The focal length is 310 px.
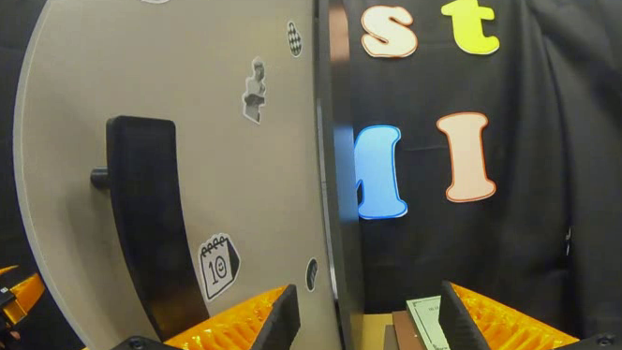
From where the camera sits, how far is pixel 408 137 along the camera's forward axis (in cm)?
25.7

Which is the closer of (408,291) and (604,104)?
(604,104)

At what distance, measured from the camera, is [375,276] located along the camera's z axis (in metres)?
0.272

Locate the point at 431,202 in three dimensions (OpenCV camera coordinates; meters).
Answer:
(0.109, 0.030, 0.256)

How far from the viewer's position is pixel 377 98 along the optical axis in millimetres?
261

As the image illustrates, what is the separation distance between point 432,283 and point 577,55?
0.295 m

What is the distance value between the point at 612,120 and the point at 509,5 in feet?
0.587

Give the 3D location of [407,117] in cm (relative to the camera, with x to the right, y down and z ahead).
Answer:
(8.6, -6.0, 25.6)

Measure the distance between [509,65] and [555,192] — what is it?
0.496 ft

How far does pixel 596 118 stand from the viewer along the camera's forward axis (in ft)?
0.565

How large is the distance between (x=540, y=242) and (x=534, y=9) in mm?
284

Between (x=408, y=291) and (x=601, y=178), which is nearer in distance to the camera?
(x=601, y=178)

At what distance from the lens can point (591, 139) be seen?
180 millimetres

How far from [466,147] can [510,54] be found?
122 mm

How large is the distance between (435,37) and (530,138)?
14.6 centimetres

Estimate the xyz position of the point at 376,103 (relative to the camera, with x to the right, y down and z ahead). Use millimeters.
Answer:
(58, -75, 262)

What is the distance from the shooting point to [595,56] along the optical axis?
15.5 cm

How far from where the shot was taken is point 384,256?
10.57 inches

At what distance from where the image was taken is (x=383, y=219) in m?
0.266

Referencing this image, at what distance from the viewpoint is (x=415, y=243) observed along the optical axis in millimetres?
261
